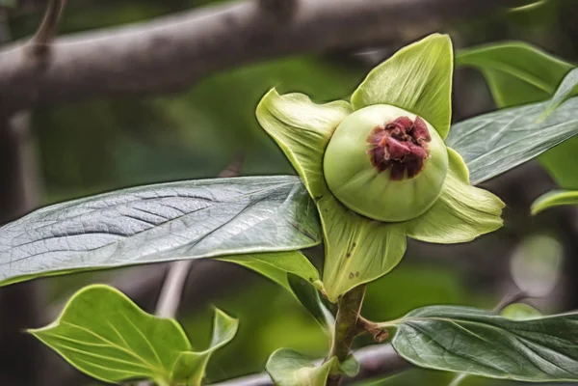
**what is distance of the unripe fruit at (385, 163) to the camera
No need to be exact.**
The unripe fruit at (385, 163) sits about 186 mm away.

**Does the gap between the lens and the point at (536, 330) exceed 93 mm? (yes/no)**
Yes

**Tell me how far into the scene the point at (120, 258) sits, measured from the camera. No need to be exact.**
The camera is 173 mm from the point at (120, 258).

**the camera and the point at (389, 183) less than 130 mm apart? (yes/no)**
No

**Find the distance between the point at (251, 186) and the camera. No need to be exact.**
The point at (251, 186) sits about 197 mm away.

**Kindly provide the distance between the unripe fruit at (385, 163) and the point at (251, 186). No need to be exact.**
~25 mm

